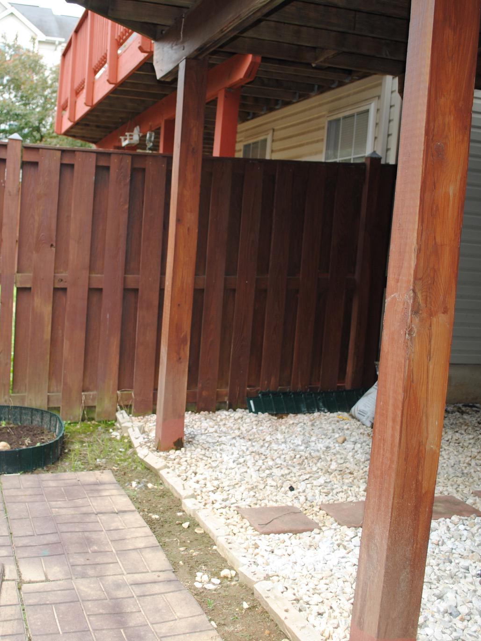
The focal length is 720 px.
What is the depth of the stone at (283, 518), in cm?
332.3
